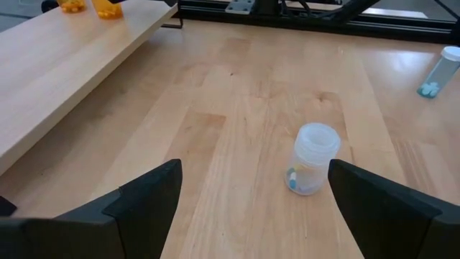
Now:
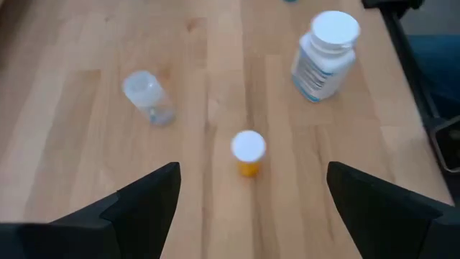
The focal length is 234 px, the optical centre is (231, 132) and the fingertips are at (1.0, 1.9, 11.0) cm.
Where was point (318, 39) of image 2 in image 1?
out of view
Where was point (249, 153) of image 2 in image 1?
out of view
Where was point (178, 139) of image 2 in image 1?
[326, 216]
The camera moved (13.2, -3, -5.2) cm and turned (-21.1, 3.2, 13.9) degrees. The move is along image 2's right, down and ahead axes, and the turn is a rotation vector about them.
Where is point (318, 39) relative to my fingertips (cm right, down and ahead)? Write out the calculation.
In image 1: out of view, so can't triangulate
Depth by eye ≈ 19.8 cm
Right of the camera = (x - centre x) * depth / focal length = (318 - 231) * 19.8 / 234 = 7.4 cm
Down from the camera = (y - centre y) * depth / focal length = (39 - 132) * 19.8 / 234 = -7.9 cm
Offset = (right, down, depth) - fingertips = (7.4, -7.9, 19.8) - (1.0, 1.9, 11.0) = (6.4, -9.8, 8.8) cm
Between the fingers? no
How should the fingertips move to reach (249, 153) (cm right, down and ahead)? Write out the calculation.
In image 1: out of view, so can't triangulate
Depth by eye ≈ 18.0 cm
Right of the camera = (x - centre x) * depth / focal length = (249 - 231) * 18.0 / 234 = 1.4 cm
Down from the camera = (y - centre y) * depth / focal length = (153 - 132) * 18.0 / 234 = 1.6 cm
Offset = (right, down, depth) - fingertips = (1.4, 1.6, 18.0) - (1.0, 1.9, 11.0) = (0.4, -0.3, 7.0) cm
Between the fingers? no
